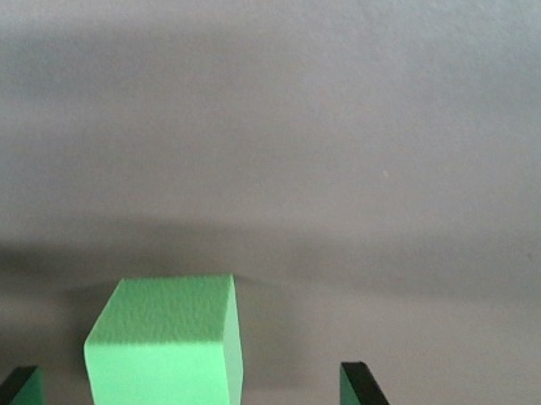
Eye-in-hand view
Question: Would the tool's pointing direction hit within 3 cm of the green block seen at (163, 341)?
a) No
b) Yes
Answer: b) Yes

